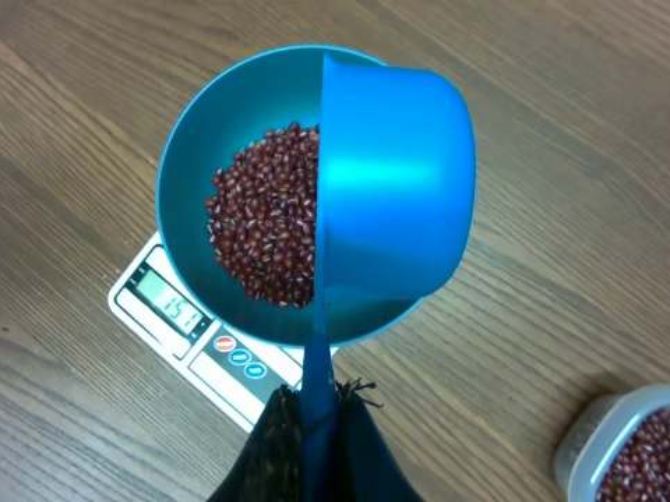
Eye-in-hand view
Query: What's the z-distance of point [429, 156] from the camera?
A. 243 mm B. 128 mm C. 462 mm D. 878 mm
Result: B.
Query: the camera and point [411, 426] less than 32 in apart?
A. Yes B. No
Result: A.
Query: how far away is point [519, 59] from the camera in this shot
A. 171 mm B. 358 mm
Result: B.
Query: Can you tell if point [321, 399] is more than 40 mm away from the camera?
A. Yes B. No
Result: A.
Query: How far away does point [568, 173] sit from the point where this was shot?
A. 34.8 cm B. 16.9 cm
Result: A.
